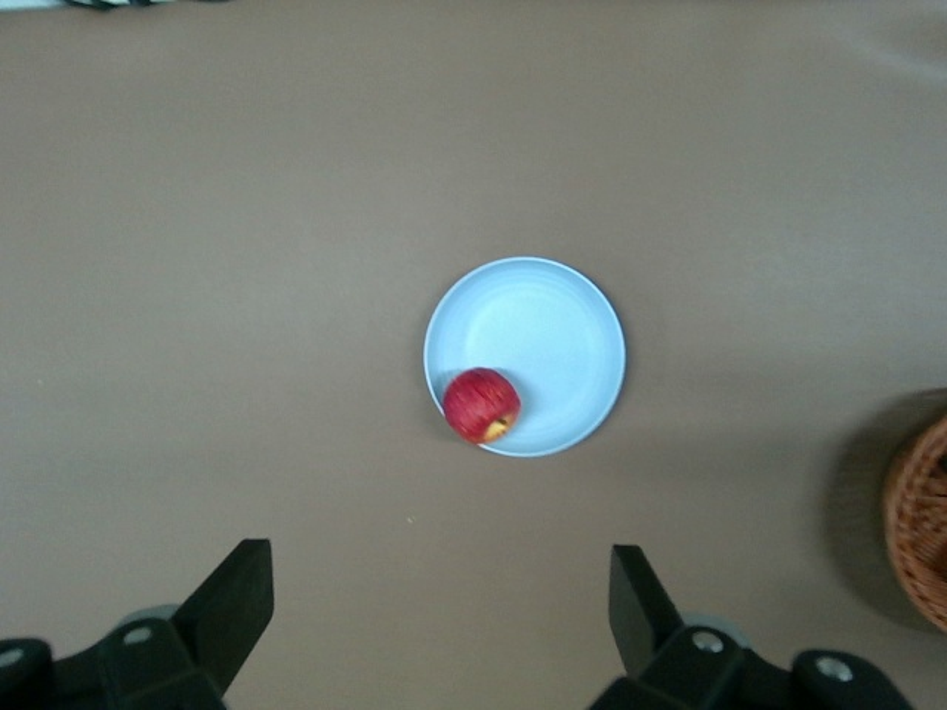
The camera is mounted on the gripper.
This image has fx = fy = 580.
The distance separating the apple at (481, 407) and the plate at (555, 333) is roughly 117 millimeters.
The apple measures 67 millimeters across.
The plate is at a depth of 587 millimeters.
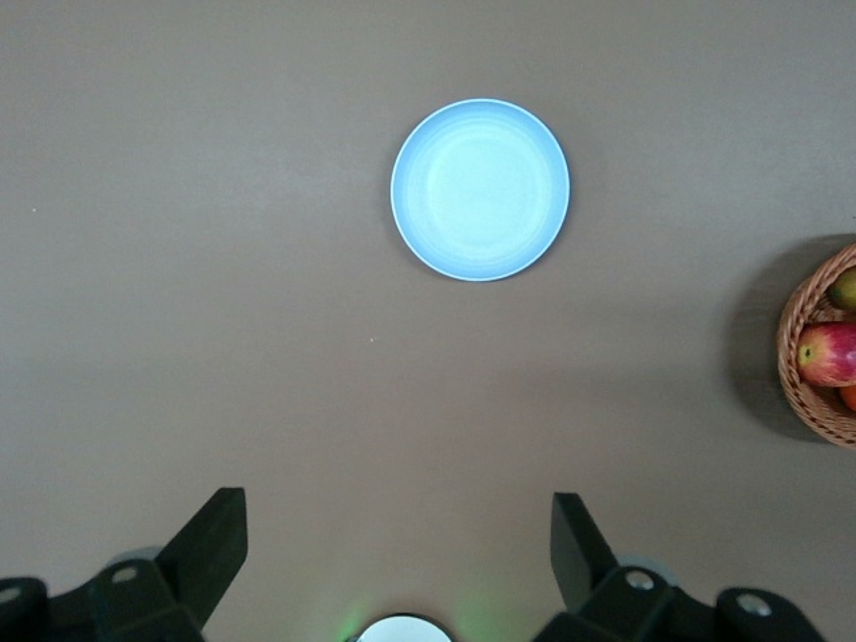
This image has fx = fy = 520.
The pale blue round plate measures 203 millimeters across.
The pale blue round plate is at a depth of 597 millimeters.
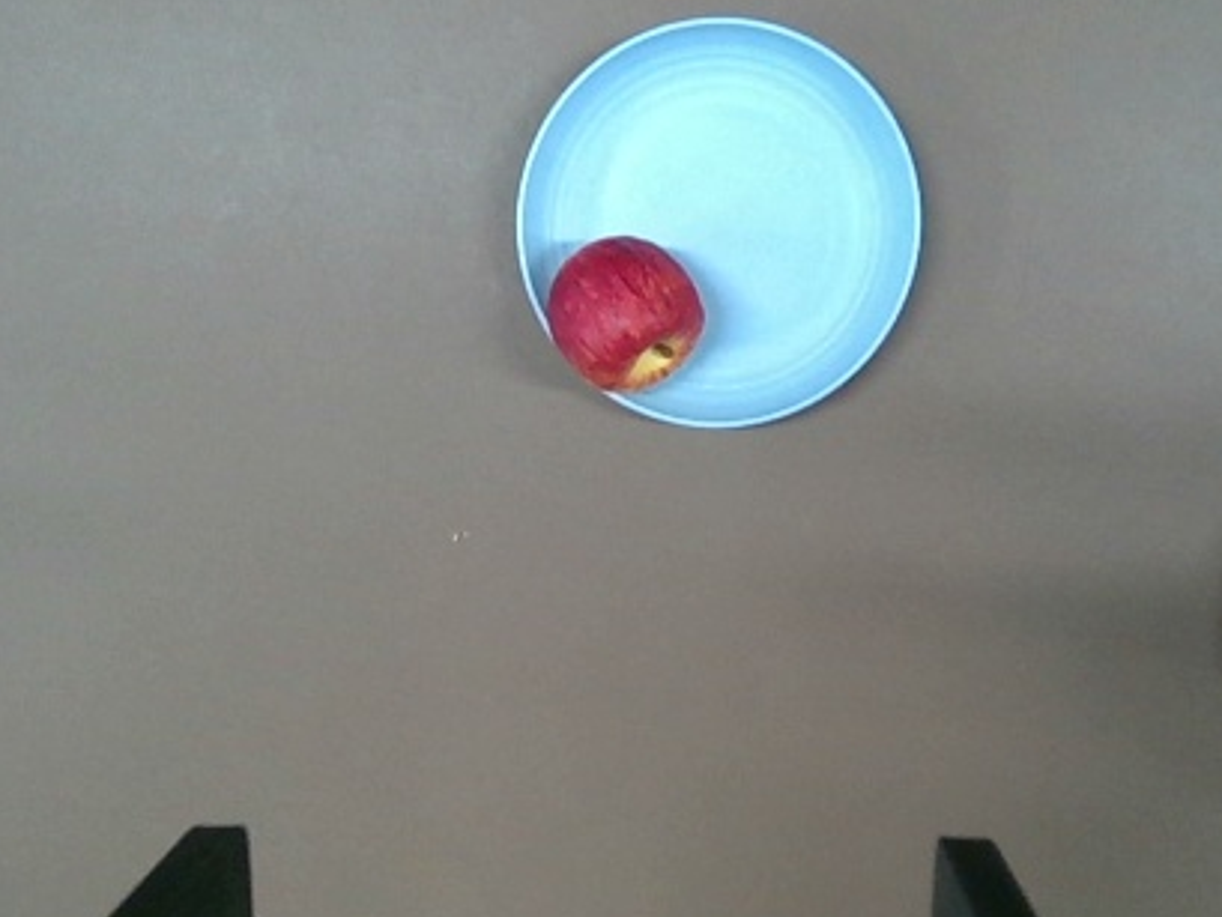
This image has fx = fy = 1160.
The apple is at a depth of 537 millimeters.
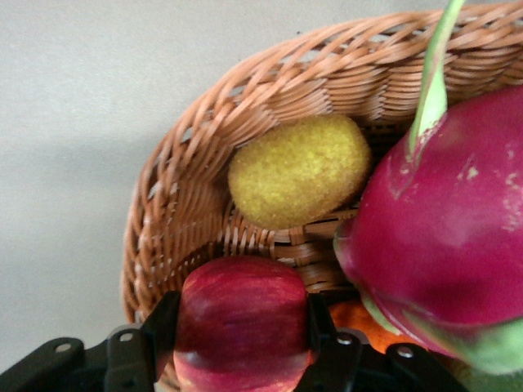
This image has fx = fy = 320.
The red apple is at a depth of 135 millimeters.
